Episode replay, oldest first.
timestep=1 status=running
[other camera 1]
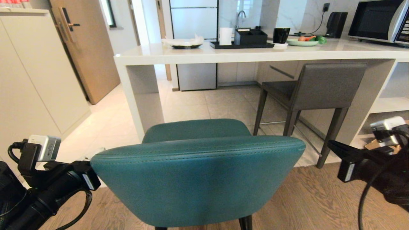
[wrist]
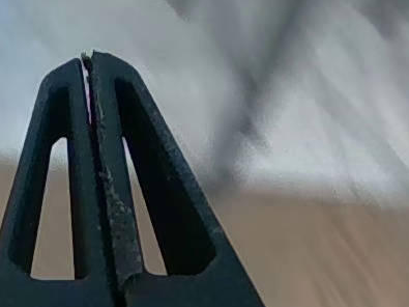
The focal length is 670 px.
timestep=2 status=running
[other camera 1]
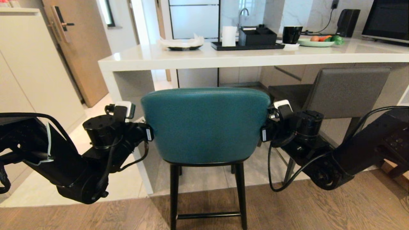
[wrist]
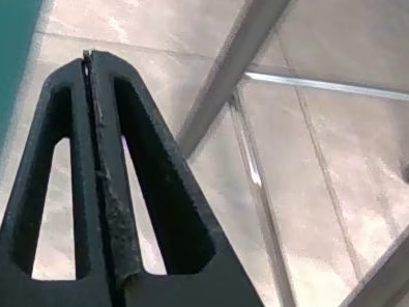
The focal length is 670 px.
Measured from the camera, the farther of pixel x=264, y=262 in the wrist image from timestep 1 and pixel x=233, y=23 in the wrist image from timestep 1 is pixel x=233, y=23 in the wrist image from timestep 1.
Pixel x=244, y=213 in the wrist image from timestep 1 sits 1060 millimeters from the camera.
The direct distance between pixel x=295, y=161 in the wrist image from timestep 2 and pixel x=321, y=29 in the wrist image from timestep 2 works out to 395 millimeters.
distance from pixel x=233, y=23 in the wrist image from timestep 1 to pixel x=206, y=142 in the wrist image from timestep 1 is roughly 307 millimeters
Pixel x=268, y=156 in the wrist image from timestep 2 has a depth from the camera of 1154 millimeters.
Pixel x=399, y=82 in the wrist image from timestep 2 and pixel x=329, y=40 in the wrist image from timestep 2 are 152 millimeters apart.
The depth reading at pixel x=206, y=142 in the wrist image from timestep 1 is 1123 millimeters.
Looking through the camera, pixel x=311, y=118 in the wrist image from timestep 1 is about 1220 millimeters away.
